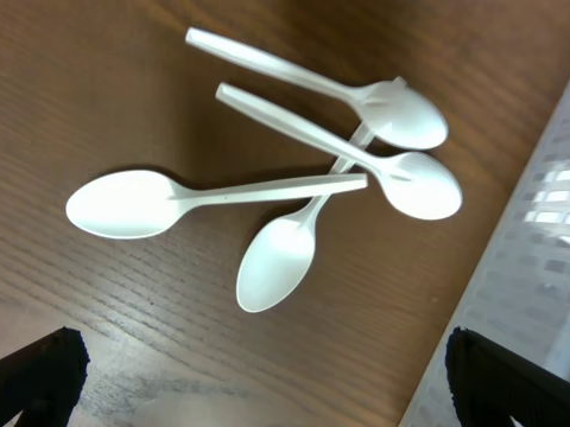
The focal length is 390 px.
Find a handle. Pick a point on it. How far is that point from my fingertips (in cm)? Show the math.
Where the fingertips would meet: pixel (257, 350), depth ≈ 9.5 cm
Handle: pixel (217, 45), depth ≈ 22.1 cm
Ahead = object depth - fingertip depth = 22.1 - 9.5 = 12.6 cm
Right of the fingertips ≈ -2.4 cm
Down from the fingertips ≈ -13.1 cm
Distance = √(ahead² + right² + down²) = √(12.6² + (-2.4)² + (-13.1)²) = 18.3 cm
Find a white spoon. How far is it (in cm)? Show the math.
Location: (128, 205)
Edges: (66, 209), (365, 186)
Size in pixels = √((365 - 66)² + (209 - 186)²) = 300 px
True size ≈ 16.8 cm
Depth = focal length · true size / size in pixels = 390 · 16.8 / 300 = 21.8 cm
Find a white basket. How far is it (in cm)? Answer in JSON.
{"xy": [550, 298], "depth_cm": 18.6}
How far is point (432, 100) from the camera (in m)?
0.24
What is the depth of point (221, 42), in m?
0.22
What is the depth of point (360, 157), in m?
0.23
